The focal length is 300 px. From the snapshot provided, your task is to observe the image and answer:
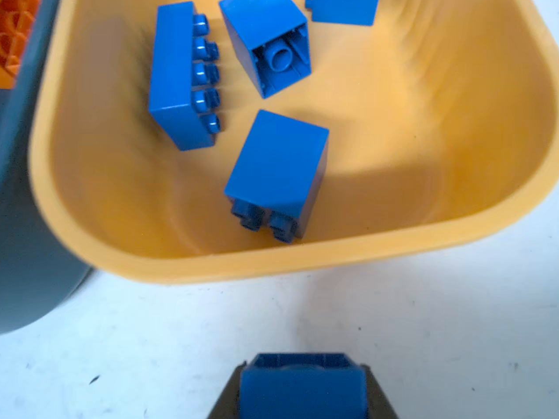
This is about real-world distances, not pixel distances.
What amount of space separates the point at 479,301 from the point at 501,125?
70 mm

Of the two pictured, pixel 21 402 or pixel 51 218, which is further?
pixel 21 402

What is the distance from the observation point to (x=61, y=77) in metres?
0.103

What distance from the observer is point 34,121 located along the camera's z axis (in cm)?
10.2

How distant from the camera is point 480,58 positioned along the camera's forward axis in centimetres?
11.2

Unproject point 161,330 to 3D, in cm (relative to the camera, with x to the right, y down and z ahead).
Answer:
(-5.2, 5.1, 13.6)

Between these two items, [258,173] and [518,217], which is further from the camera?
[258,173]

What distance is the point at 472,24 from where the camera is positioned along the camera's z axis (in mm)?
114

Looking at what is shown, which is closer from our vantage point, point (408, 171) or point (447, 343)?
point (447, 343)

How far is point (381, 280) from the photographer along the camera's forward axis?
13.1cm

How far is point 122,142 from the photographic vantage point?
12.8 cm

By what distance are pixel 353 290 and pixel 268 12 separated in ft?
0.430

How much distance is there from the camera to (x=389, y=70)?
166 millimetres

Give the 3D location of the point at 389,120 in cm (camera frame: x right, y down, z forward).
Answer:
(6.0, -4.5, 15.5)

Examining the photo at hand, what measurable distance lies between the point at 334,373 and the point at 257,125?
0.091 meters

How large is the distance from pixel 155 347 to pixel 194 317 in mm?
19

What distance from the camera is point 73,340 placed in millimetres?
139

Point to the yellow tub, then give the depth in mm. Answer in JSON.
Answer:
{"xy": [361, 254], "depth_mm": 71}
